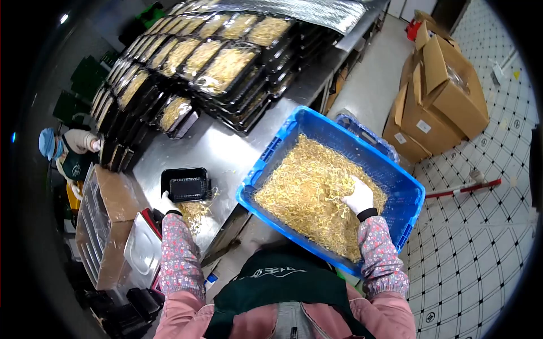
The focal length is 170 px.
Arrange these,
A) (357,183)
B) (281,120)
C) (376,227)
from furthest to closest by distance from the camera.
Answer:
1. (281,120)
2. (357,183)
3. (376,227)

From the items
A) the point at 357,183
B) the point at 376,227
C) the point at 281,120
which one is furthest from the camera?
the point at 281,120

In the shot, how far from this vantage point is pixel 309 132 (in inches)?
28.43

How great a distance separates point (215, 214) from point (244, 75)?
19.30 inches

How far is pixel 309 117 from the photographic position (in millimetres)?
604

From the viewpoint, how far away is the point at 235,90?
1.380 ft

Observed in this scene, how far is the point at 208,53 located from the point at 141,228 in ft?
2.29

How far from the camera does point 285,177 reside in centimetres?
66.6

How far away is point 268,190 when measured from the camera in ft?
2.14

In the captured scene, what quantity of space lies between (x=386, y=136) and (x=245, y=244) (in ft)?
5.20

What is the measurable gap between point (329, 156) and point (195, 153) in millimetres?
564

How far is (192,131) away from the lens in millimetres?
708

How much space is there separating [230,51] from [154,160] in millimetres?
646

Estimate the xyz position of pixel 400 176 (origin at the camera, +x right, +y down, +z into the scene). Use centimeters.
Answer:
(45.6, 3.2, 53.2)

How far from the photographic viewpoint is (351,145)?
586 millimetres

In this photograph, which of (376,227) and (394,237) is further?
(394,237)

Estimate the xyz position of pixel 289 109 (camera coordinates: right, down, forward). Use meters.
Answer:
(0.046, -0.236, 0.676)

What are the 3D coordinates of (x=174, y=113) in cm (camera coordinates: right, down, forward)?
(-42.4, -22.3, 59.5)

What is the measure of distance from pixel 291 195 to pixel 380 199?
46.4cm

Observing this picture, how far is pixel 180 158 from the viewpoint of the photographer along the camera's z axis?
0.68 metres

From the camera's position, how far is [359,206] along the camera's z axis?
458 mm
